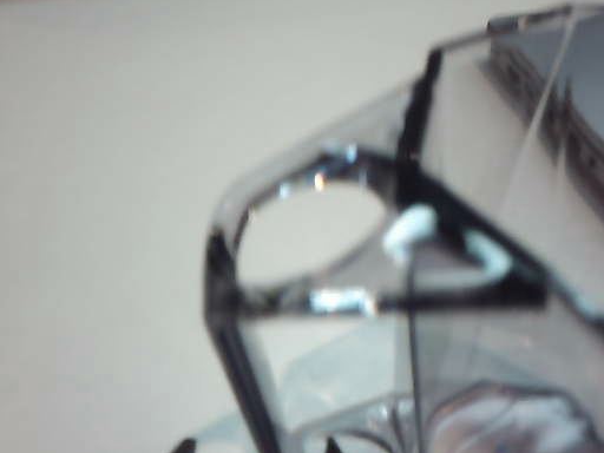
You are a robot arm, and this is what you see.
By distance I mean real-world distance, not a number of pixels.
Measured point to point, point (85, 2) and point (431, 316) are 14.7 inches apart.
Point (391, 27) sits 13.8 inches from the camera.
The distance from the camera to point (93, 28) is 14.8 inches.
The actual distance between point (93, 28) and point (563, 366) is close to 14.0 inches.
Measured from the camera, point (85, 2) sits behind point (26, 427) by 10.2 inches.
The depth of point (563, 366) is 6.2 inches.
Point (431, 316) lies at roughly 6.9 inches from the camera.
